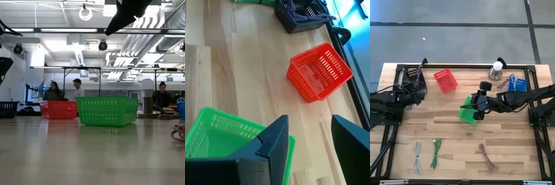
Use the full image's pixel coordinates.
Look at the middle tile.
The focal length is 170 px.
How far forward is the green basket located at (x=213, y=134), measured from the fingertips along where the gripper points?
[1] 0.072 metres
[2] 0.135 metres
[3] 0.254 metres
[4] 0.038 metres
2
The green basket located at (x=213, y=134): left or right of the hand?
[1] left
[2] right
1
